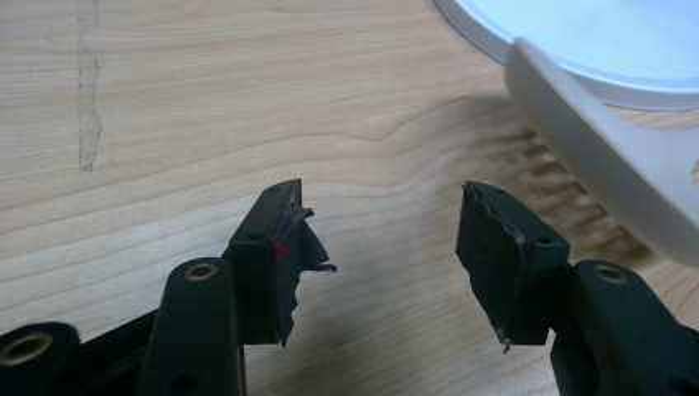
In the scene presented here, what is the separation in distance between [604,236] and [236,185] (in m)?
0.153

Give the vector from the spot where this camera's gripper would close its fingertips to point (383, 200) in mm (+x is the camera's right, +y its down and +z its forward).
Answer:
(4, -1, 37)

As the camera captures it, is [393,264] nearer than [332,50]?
Yes

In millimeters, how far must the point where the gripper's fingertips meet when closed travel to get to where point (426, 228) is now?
39

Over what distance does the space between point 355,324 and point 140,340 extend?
0.232 feet

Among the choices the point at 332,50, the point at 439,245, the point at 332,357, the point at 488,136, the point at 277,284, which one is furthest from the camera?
the point at 332,50

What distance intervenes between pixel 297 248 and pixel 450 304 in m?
0.067

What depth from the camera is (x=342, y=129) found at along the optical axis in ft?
0.547

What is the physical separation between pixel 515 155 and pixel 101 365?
0.545ft

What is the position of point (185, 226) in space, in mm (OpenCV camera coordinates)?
(-63, 11, 136)

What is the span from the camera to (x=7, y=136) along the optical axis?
0.499ft

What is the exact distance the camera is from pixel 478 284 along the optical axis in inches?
3.55

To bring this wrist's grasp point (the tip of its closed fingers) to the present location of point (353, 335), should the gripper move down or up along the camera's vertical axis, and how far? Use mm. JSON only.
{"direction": "down", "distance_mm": 44}

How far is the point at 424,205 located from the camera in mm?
148

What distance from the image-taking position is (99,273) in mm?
124

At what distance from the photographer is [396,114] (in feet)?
0.572

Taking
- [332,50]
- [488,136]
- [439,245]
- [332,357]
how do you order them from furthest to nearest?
[332,50], [488,136], [439,245], [332,357]

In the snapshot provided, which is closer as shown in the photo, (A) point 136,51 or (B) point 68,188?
(B) point 68,188

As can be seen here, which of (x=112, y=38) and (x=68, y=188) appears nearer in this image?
(x=68, y=188)

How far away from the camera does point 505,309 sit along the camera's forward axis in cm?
7.8

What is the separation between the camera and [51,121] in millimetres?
158

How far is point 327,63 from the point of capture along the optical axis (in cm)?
19.0

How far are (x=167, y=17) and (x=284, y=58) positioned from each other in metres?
0.076

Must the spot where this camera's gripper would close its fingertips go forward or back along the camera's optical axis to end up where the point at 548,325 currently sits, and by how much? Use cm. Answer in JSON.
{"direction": "back", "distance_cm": 3.6}

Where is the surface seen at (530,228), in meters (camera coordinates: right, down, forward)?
(0.039, 0.006, 0.076)

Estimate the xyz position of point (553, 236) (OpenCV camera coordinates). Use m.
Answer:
(0.042, 0.008, 0.073)

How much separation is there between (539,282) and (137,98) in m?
0.181
